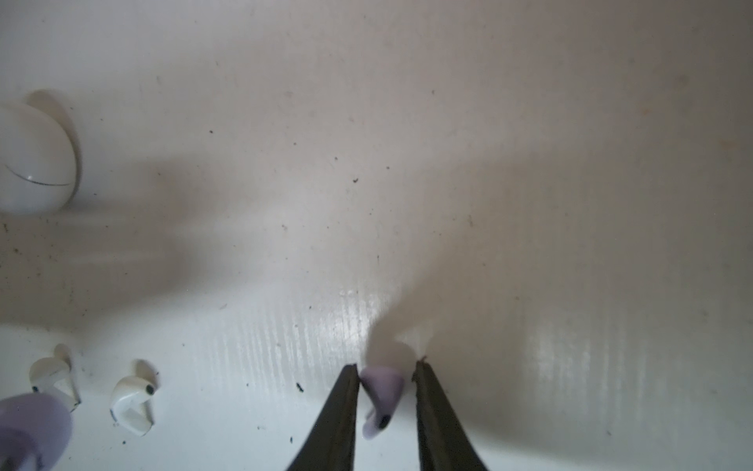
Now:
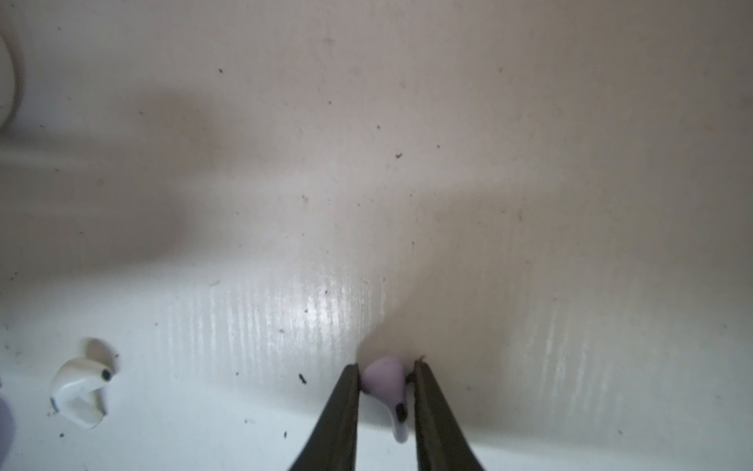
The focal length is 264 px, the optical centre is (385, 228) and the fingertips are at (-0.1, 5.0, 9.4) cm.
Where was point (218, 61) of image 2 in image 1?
[209, 124]
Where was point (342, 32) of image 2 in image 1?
[299, 84]
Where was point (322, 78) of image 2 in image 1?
[286, 125]
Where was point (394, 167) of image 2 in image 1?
[353, 190]
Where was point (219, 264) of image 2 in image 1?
[225, 290]
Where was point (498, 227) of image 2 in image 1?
[451, 234]
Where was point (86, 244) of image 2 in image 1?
[129, 282]
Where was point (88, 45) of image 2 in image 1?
[122, 129]
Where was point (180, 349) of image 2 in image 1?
[203, 365]
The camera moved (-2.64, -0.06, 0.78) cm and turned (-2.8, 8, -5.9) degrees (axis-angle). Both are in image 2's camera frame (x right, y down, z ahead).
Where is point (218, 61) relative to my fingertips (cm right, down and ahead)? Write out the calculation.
Same point in image 1: (209, 124)
Lens distortion: small
Corrected for the turn = (209, 124) rotated by (2.8, -8, 5.9) degrees = (159, 74)
Parallax in x = 159 - 218 = -59 px
Pixels from centre = 159 - 385 = -226 px
Depth = (focal length * move right - pixels from centre * move ahead) / parallax = (264 * (-2.64) - (-226) * 0.78) / (-59) = (-696.96 - (-176.28)) / (-59) = -520.68 / (-59) = 8.8 cm
Right of the camera ~ -5.6 cm
Down from the camera ~ -5.2 cm
From the fingertips = (right, down, depth) - fingertips = (-5.6, -5.2, 8.8) - (-0.1, 5.0, 9.4) = (-5.5, -10.2, -0.6) cm
If I closed now, would that point be between the fingertips? no
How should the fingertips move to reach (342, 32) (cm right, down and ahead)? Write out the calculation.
Same point in image 1: (299, 84)
Lens distortion: small
Corrected for the turn = (299, 84) rotated by (2.8, -8, 5.9) degrees = (270, 47)
Parallax in x = 270 - 342 = -72 px
Pixels from centre = 270 - 385 = -115 px
Depth = (focal length * move right - pixels from centre * move ahead) / parallax = (264 * (-2.64) - (-115) * 0.78) / (-72) = (-696.96 - (-89.7)) / (-72) = -607.26 / (-72) = 8.4 cm
Right of the camera ~ -1.4 cm
Down from the camera ~ -5.9 cm
From the fingertips = (right, down, depth) - fingertips = (-1.4, -5.9, 8.4) - (-0.1, 5.0, 9.4) = (-1.3, -10.9, -1.0) cm
If I closed now, would that point be between the fingertips? no
